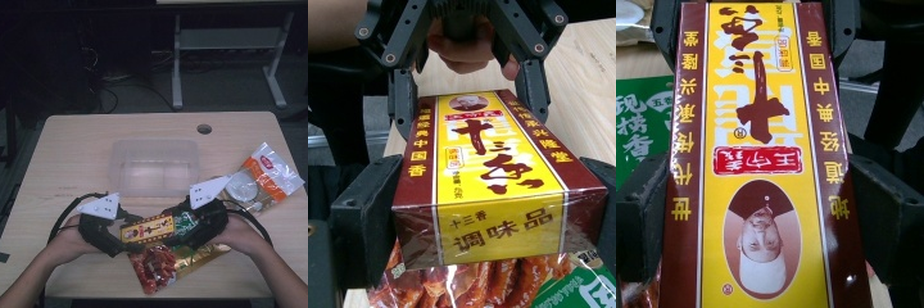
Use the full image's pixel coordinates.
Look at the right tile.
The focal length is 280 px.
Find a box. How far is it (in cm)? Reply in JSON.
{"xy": [755, 159], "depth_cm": 8.1}
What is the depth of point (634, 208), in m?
0.063
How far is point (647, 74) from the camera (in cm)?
28.8
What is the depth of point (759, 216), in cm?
7.5
